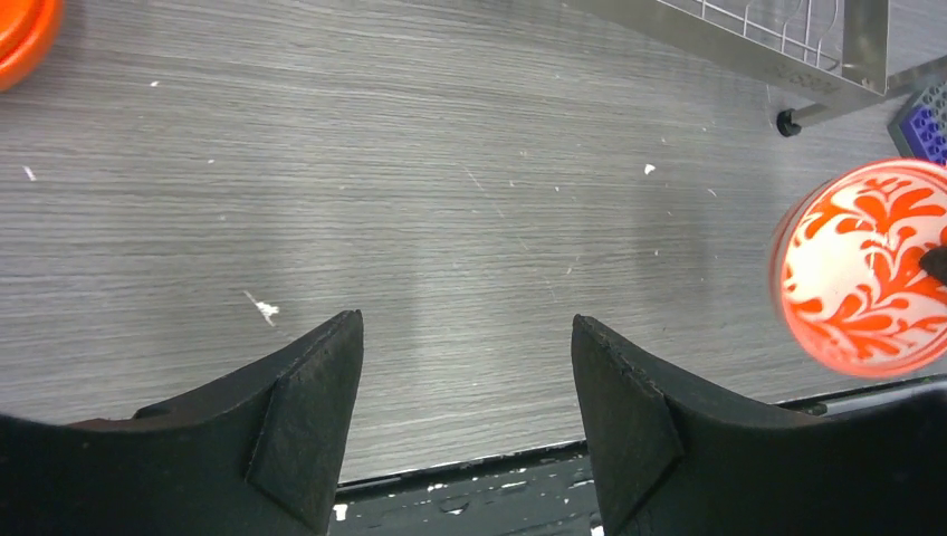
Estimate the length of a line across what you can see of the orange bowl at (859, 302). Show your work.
Real size ≈ 11.0 cm
Edges: (857, 169), (857, 375)
Size in the image = 375 − 169 = 206 px
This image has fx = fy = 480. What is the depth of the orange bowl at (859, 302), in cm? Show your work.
Depth = focal length × real size / size in the image = 480 × 11.0 / 206 = 25.6 cm
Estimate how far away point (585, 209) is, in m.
0.336
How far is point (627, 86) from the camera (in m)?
0.353
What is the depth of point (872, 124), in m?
0.464
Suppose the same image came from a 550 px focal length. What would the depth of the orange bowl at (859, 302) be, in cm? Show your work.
Depth = focal length × real size / size in the image = 550 × 11.0 / 206 = 29.4 cm
